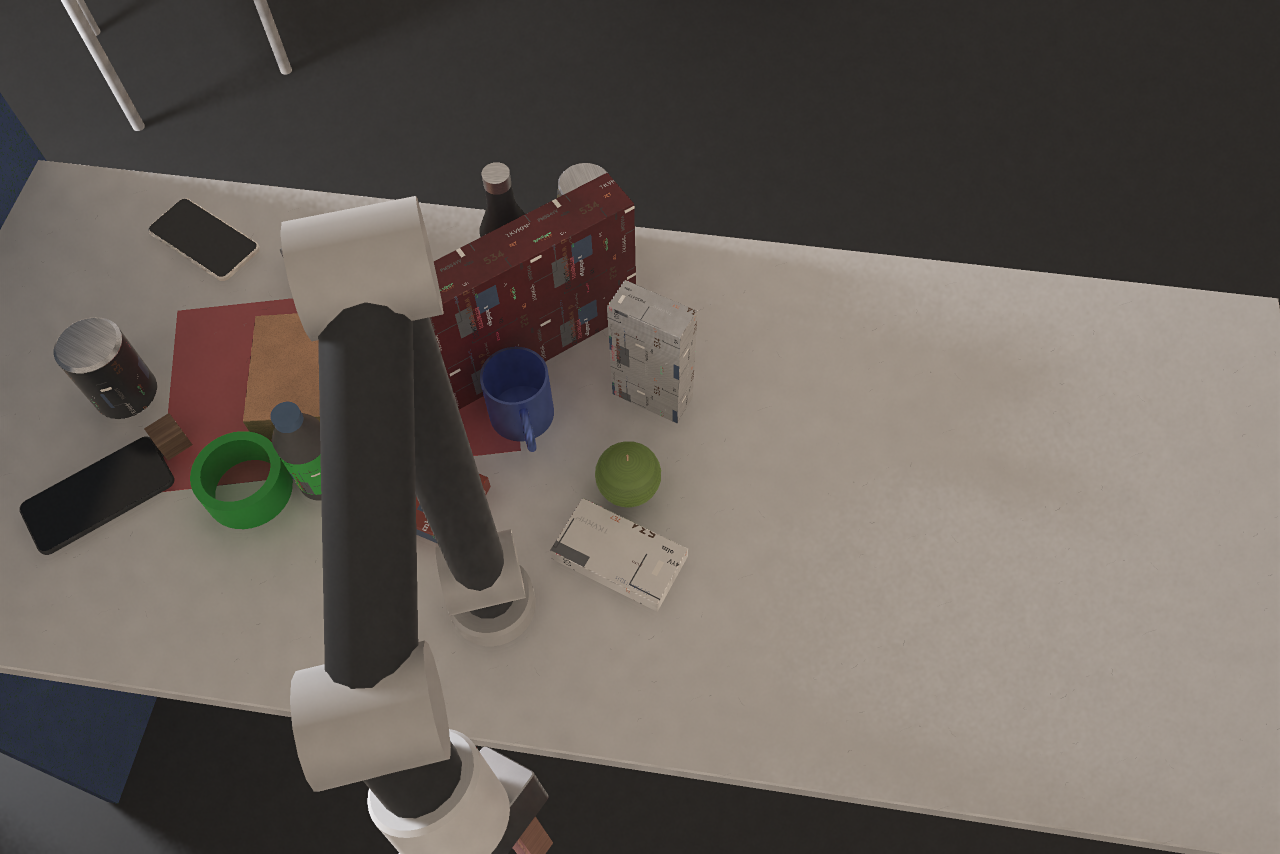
[request] is the camera less than 0.9 m away from the phone at (96, 495)
Answer yes or no.
[reply] no
[request] Estimate how far from the lens the box at (619, 554) is. (in m)
[reply] around 1.20 m
[request] Estimate the distance from the camera to point (41, 544). (in m)
[reply] around 1.23 m
